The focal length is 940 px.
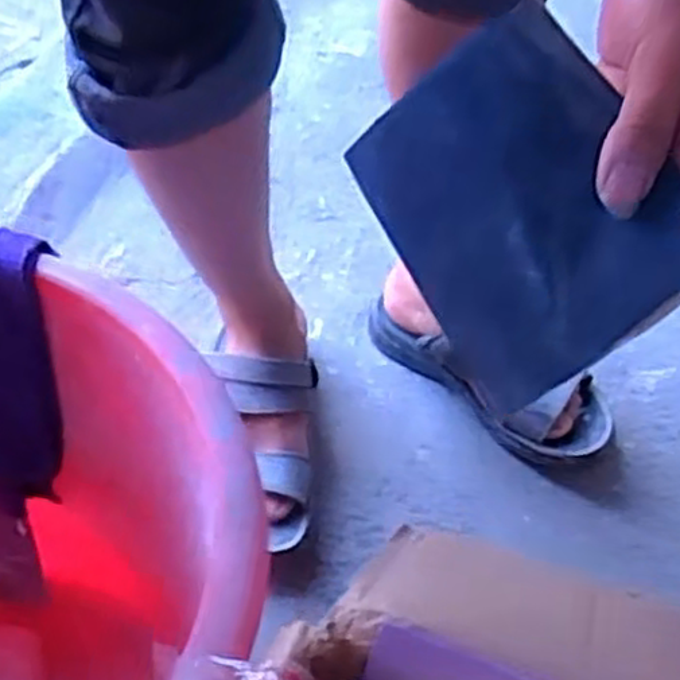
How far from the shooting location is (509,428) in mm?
833

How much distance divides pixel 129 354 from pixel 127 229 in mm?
540

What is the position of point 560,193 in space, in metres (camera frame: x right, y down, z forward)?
(0.089, -0.059, 0.381)

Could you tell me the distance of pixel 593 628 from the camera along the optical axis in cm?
43.0

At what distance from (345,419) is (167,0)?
44.9 cm

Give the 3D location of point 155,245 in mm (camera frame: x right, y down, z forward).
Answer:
(-195, -99, 1009)

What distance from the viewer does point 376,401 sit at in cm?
89.8

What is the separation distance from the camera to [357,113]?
1.13 metres

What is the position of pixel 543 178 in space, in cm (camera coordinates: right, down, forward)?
(8.3, -6.5, 38.5)

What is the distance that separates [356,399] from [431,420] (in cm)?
7.5

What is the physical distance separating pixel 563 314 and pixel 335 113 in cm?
80.6

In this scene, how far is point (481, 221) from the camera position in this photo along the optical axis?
394mm

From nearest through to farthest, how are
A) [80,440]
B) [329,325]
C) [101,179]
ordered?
[80,440] → [329,325] → [101,179]

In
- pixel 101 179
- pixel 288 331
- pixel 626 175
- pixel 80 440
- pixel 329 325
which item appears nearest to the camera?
pixel 626 175

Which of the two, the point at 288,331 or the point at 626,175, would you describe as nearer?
the point at 626,175

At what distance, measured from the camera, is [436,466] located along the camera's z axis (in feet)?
2.76

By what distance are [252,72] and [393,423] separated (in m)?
0.38

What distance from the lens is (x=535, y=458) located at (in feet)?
2.76

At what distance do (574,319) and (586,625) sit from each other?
152mm

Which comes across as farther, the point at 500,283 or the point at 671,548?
the point at 671,548

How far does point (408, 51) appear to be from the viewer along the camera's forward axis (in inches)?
28.09

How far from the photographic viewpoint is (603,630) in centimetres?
42.9

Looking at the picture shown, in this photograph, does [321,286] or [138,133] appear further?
[321,286]
